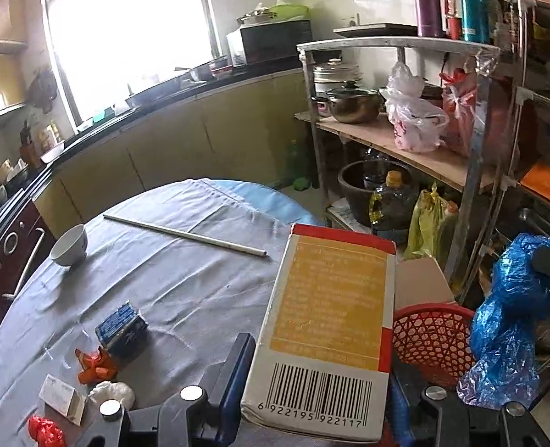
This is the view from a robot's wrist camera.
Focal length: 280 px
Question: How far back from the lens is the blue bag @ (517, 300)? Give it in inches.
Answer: 4.7 in

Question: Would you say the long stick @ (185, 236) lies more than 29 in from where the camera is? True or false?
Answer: false

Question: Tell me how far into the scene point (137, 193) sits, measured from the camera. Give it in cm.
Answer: 142.5 cm

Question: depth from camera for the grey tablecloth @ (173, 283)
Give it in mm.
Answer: 409 mm

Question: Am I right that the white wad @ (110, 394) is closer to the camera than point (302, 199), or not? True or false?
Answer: true

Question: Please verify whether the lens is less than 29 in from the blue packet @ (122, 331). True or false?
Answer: true

